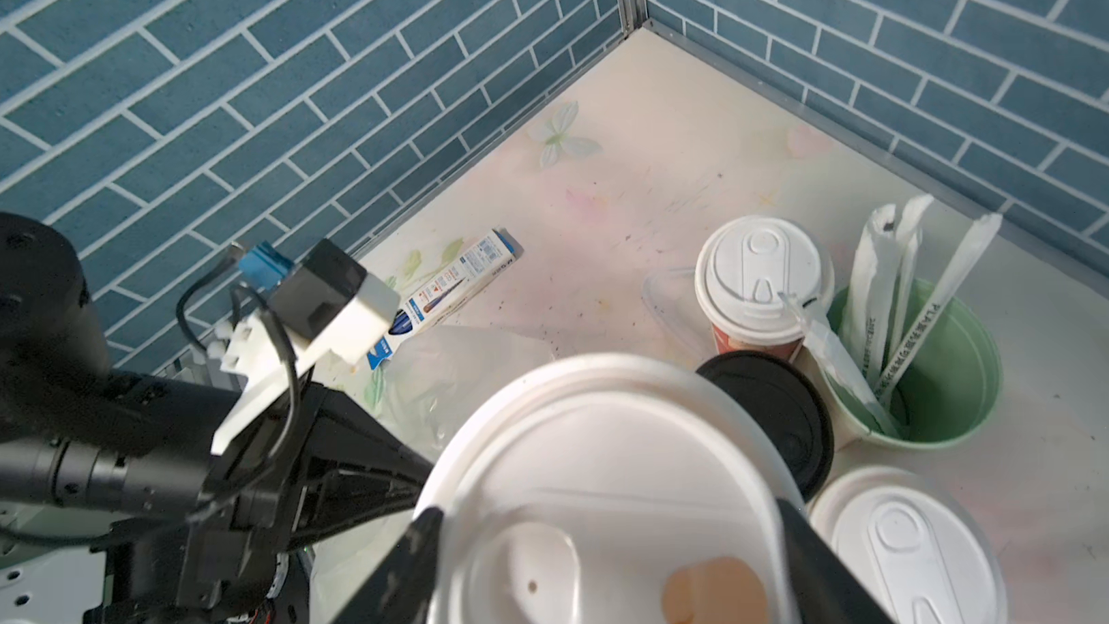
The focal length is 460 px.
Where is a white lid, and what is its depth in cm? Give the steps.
Position in the image: (758, 260)
Endpoints: (722, 330), (799, 227)
Size in the image = √((799 - 722)² + (330 - 227)²) = 129 px
True size ≈ 8.5 cm
Depth = focal length · true size / size in the image = 460 · 8.5 / 129 = 30.3 cm
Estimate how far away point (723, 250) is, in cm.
32.2
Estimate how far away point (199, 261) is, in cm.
54.0
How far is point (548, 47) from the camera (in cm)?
70.4
